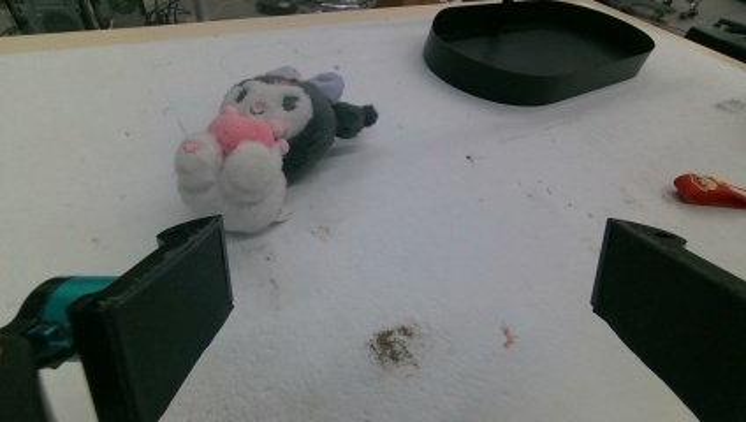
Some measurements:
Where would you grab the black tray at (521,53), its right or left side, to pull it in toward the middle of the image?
left
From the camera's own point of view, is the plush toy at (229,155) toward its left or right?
left
